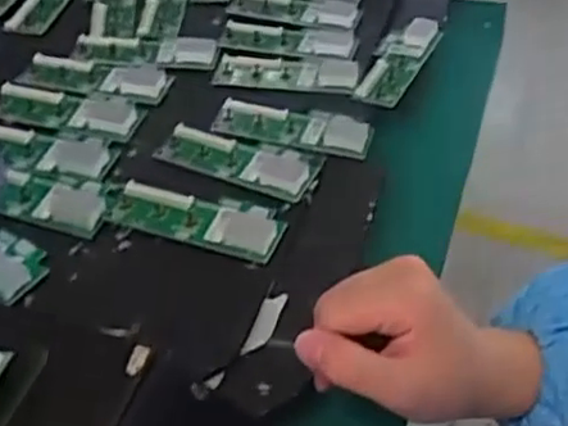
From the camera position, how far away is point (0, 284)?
17.34 inches

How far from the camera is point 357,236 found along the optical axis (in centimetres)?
45.2

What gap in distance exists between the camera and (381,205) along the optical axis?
0.469 m

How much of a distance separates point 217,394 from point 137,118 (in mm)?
209

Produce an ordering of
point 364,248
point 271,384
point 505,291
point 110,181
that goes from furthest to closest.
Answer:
point 505,291, point 110,181, point 364,248, point 271,384

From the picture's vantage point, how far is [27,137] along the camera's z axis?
0.522 metres

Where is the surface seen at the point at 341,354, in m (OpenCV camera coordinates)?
(0.026, 0.062, 0.351)

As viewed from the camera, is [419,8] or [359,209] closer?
[359,209]

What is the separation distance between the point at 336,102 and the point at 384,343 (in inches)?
8.23

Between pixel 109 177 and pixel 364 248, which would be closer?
pixel 364 248

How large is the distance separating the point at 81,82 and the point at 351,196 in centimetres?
21.0

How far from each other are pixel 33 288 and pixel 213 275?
0.308ft

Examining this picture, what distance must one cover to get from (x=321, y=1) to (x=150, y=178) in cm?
20.7

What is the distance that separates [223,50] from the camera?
56.6 centimetres

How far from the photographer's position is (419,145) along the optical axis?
1.654ft

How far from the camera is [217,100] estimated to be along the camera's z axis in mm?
537

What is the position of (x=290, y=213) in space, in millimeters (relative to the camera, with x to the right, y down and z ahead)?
(4, 0, 465)

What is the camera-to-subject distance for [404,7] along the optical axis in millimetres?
589

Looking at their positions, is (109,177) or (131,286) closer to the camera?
(131,286)

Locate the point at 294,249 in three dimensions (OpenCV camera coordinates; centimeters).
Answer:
(0.6, 2.0, 44.4)

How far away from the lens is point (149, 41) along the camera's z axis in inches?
22.82

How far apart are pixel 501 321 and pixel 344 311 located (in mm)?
130

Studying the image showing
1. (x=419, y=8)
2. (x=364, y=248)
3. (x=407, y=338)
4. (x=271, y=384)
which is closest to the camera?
(x=407, y=338)
